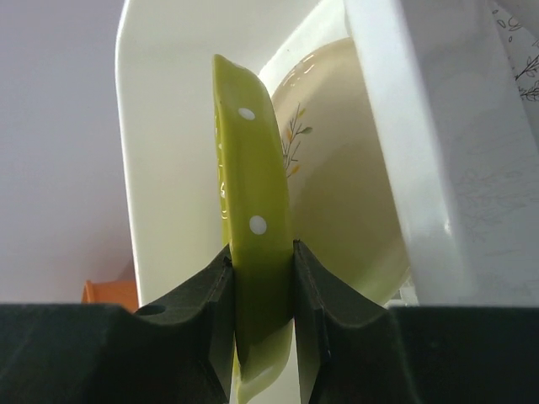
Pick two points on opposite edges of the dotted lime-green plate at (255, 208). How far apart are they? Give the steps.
True size ≈ 12.7 cm
Edge pixels: (245, 69), (269, 383)
Size in the image = √((269 − 245)² + (383 − 69)²) = 315 px
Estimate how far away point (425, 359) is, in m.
0.031
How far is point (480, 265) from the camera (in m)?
0.067
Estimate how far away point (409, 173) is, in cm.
7.0
